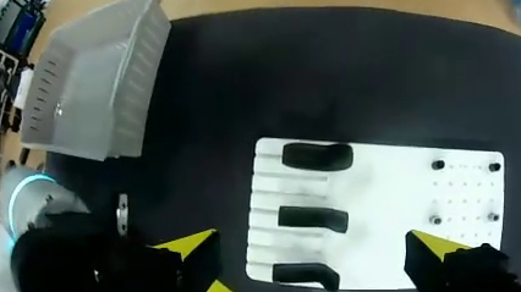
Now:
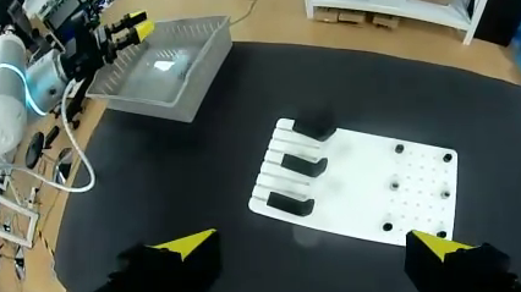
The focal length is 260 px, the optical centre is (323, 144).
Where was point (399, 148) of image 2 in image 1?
[437, 164]
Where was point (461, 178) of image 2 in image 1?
[509, 189]
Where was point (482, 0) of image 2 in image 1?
out of view
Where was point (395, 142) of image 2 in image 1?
[430, 153]
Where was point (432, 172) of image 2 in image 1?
[477, 189]
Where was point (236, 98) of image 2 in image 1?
[189, 112]
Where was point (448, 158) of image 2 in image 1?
[495, 167]
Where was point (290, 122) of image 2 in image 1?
[276, 145]
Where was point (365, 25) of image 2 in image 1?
out of view
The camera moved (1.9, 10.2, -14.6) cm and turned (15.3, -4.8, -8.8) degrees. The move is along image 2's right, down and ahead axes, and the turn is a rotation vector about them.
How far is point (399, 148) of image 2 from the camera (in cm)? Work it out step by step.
Match in image 1: (437, 164)
Lens distortion: too large to triangulate
Depth: about 37.5 cm
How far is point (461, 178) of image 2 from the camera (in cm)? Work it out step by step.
Match in image 1: (509, 189)
Lens distortion: too large to triangulate
Depth: about 36.0 cm
